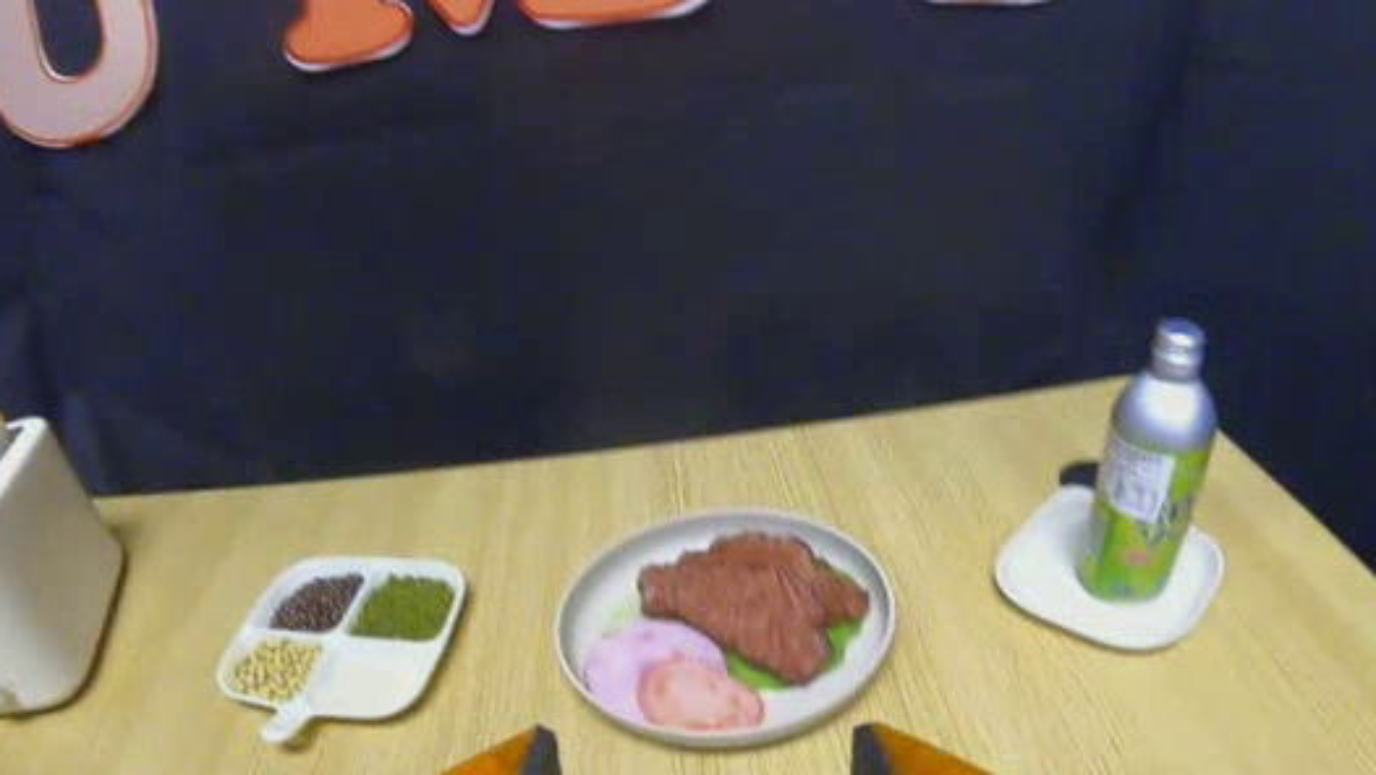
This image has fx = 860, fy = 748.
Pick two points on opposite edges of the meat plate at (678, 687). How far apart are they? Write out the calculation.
True span ~ 21.5 cm
Edge pixels: (557, 645), (895, 611)
Apparent span = sqrt((895 - 557)**2 + (645 - 611)**2) = 340 px
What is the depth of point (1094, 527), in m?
0.477
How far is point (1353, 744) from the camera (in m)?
0.345
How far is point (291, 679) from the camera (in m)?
0.500
